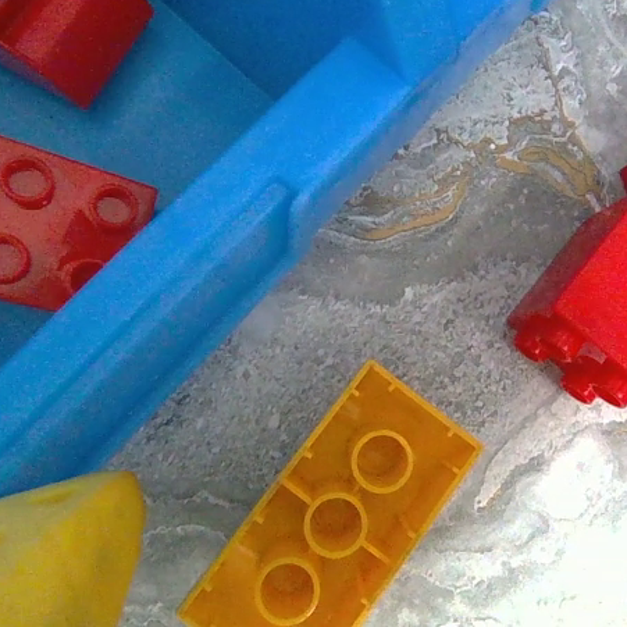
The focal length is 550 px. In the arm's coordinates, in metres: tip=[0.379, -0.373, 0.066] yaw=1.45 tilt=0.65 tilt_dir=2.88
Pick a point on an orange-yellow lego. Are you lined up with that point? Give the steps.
Orange-yellow lego: at (323, 544)
Where the gripper would land if lowered straight down: (379, 480)
Gap right in the picture ≈ -0.012 m
Gap up in the picture ≈ -0.012 m
Picture right, in the arm's axes = (cos(yaw), sin(yaw)) = (cos(1.45), sin(1.45)) = (0.121, 0.993)
Picture up, in the arm's axes = (-sin(yaw), cos(yaw)) = (-0.993, 0.121)
Move = gap right × picture right + gap up × picture up = -0.012 × (0.121, 0.993) + (-0.012) × (-0.993, 0.121) = (0.010, -0.013) m
Target = tip + move = (0.379, -0.373) + (0.010, -0.013) = (0.389, -0.386) m
Length of the move = √(0.010² + (-0.013)²) = 0.016 m
Lined up (within 0.02 m)? 0.016 < 0.02, so yes
